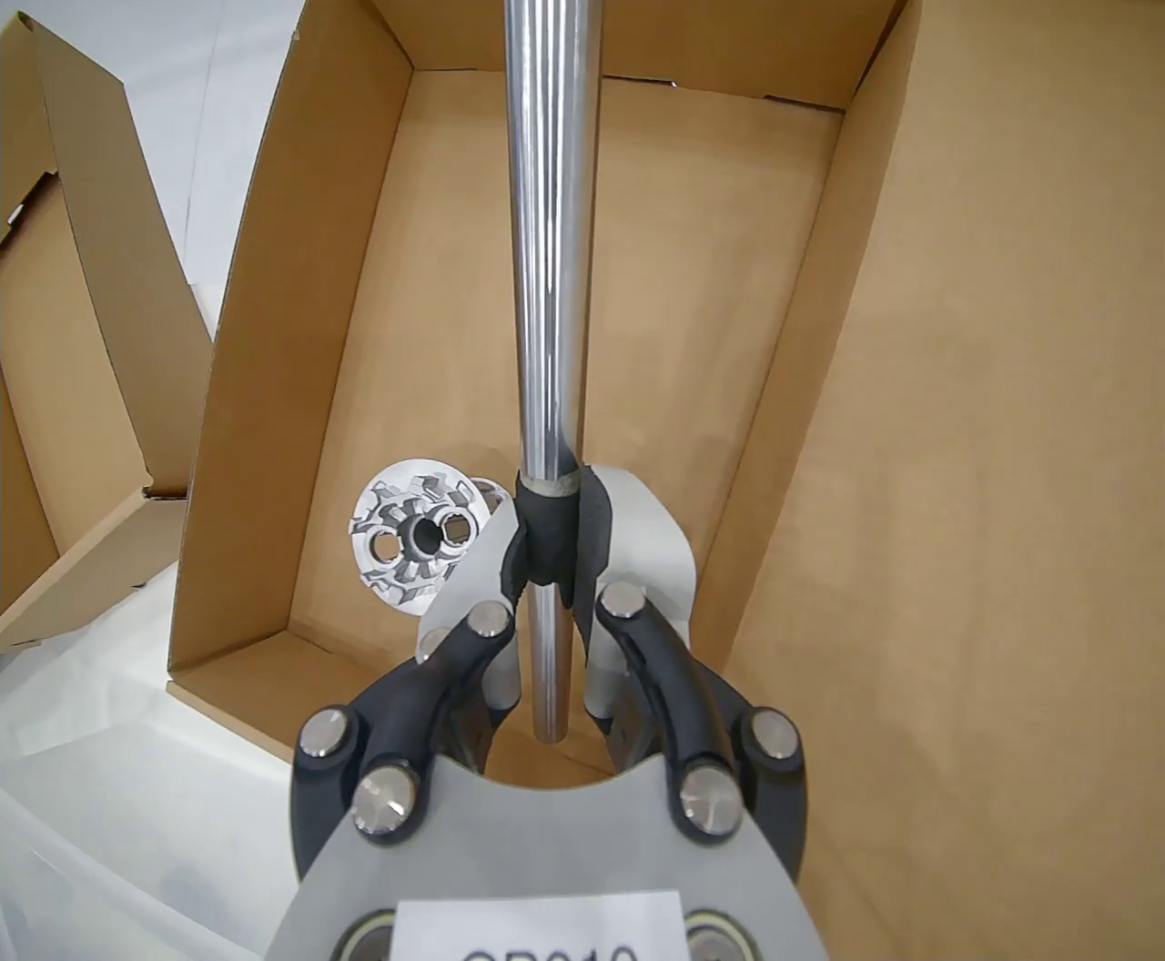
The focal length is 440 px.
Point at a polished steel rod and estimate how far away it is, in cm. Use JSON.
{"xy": [551, 227], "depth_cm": 7.7}
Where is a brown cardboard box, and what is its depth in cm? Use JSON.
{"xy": [257, 362], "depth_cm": 17.5}
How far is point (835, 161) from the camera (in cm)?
16.1
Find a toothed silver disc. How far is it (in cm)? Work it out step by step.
Position in the image: (416, 535)
Edge pixels: (369, 586), (453, 467)
Apparent size = √((453 - 369)² + (586 - 467)²) = 146 px
Actual size ≈ 5.3 cm
Distance from the camera = focal length · actual size / apparent size = 440 · 5.3 / 146 = 16.0 cm
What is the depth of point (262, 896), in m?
0.265
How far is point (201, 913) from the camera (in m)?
0.280
